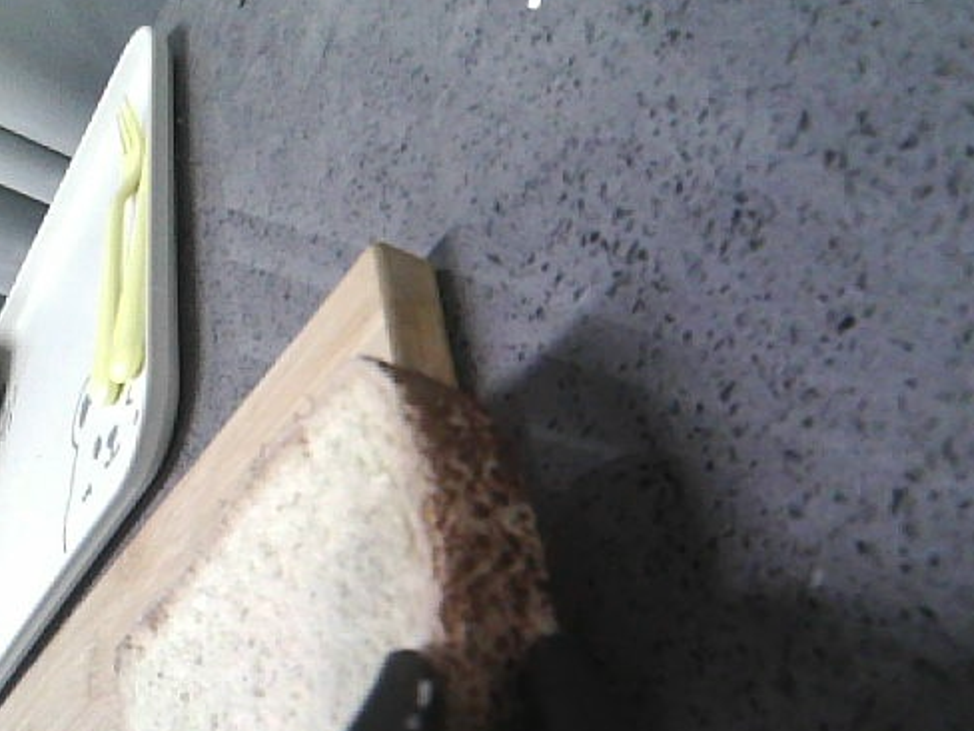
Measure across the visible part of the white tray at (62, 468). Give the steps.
Real size ≈ 29.6 cm
Edges: (3, 686), (166, 52)
Size in pixels = √((166 − 3)² + (686 − 52)²) = 655 px
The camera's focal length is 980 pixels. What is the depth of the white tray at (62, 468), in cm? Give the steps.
Depth = focal length × real size ÷ size in pixels = 980 × 29.6 ÷ 655 = 44.3 cm
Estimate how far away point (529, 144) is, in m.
0.21
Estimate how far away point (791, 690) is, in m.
0.13
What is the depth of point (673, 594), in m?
0.15
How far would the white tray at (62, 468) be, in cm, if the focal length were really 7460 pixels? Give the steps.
Depth = focal length × real size ÷ size in pixels = 7460 × 29.6 ÷ 655 = 337.1 cm
